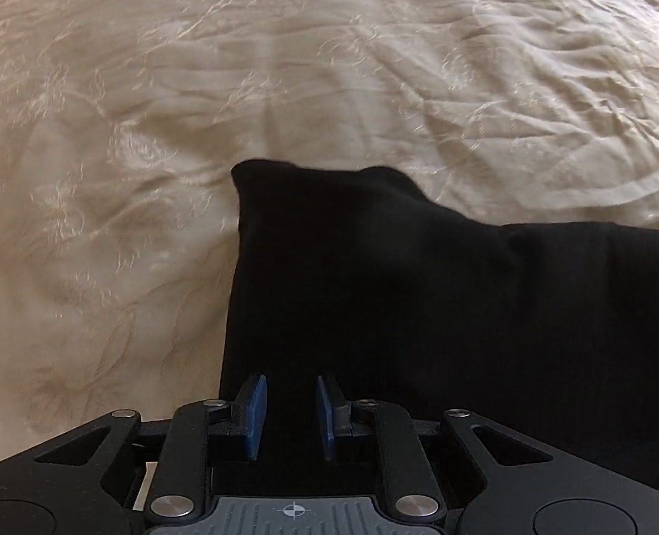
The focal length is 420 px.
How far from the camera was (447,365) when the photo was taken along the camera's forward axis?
15.8cm

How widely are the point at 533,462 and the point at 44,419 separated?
0.25m

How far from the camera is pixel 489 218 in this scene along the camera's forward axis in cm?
23.6

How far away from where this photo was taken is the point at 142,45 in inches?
12.54

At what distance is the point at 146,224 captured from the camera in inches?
9.43

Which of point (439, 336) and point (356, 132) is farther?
point (356, 132)

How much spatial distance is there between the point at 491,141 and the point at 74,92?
347 millimetres

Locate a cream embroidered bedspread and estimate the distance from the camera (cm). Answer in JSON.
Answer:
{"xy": [74, 140], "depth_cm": 27.1}

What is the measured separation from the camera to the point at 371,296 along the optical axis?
0.16 m

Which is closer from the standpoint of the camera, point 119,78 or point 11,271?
point 11,271

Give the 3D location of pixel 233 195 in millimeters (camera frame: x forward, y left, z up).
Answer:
(245, 58, 44)

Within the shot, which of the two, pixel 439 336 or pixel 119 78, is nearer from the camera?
pixel 439 336

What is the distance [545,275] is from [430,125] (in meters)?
0.14

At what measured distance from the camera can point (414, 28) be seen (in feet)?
1.02

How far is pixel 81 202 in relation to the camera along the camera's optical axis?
24.6cm

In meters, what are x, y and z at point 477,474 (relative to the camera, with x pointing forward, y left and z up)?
(0.068, -0.029, -0.039)

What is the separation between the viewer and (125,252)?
0.764 ft

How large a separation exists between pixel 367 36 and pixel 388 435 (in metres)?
0.32
